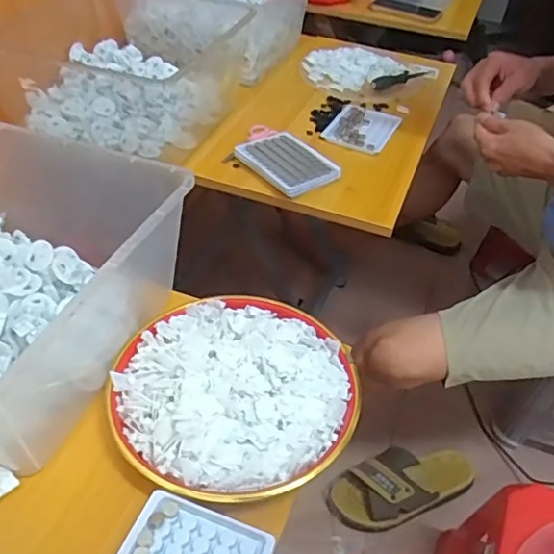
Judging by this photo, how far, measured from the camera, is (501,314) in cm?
77.7

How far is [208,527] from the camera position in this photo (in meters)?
0.394

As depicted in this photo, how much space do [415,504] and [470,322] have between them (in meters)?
0.348

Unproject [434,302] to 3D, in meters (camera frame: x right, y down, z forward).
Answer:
(0.391, 0.064, 1.377)

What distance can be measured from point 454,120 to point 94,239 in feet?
2.631

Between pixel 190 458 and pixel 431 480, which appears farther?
pixel 431 480

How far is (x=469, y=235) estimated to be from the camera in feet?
4.598

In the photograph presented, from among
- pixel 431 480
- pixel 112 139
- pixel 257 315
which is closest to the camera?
pixel 257 315

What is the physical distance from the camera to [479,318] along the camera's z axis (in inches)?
30.52

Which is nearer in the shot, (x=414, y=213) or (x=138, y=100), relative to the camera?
(x=138, y=100)

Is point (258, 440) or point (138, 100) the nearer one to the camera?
point (258, 440)

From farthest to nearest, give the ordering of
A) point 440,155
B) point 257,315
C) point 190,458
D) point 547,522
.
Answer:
point 440,155 → point 547,522 → point 257,315 → point 190,458

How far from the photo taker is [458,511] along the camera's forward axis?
0.906 m

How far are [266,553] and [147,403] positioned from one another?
0.159 metres

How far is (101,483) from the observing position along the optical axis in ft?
1.545

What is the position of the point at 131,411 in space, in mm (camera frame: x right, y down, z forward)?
(-123, 113, 467)

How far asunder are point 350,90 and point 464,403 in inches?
25.05

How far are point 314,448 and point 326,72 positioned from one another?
0.759m

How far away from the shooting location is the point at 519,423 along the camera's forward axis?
1.003m

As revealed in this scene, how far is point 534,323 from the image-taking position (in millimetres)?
760

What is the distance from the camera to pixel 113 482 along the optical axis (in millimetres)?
475

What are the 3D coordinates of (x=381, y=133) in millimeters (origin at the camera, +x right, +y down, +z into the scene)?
(162, -222, 875)

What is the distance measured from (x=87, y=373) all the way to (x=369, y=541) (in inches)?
23.97
